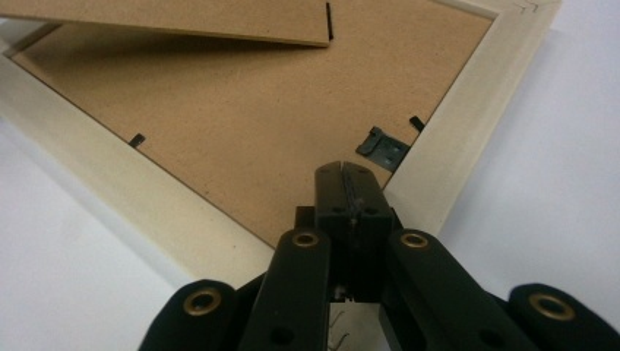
Please tell me the depth of the point at <57, 205> as seen from the camera. Use cm. Round it. Answer in a sentence.
In camera coordinates, the point at <57, 205> has a depth of 14 centimetres.

What is the distance between the camera and the metal clip @ <380, 148> (cm)? Round it. Answer in a sentence.
Relative to the camera, the metal clip @ <380, 148> sits at a depth of 13 centimetres.

Which is nearer to us in this shot, the point at <87, 59> or the point at <148, 173>? Answer in a sentence.
Comparing the point at <87, 59> and the point at <148, 173>, the smaller distance from the camera belongs to the point at <148, 173>.

Let me check the distance from the metal clip @ <380, 148> to the point at <57, 205>. Use cm. Round it. Reply in plain English.
Straight-line distance, the metal clip @ <380, 148> to the point at <57, 205>: 14 centimetres.

How much extra depth does the point at <66, 135> have over the point at <119, 168> (cm)? Round it. Answer in a sentence.
From the camera, the point at <66, 135> is more distant than the point at <119, 168> by 2 centimetres.

Can you tell if the point at <265, 209> is more than 5 centimetres away from the camera? Yes or no?
yes

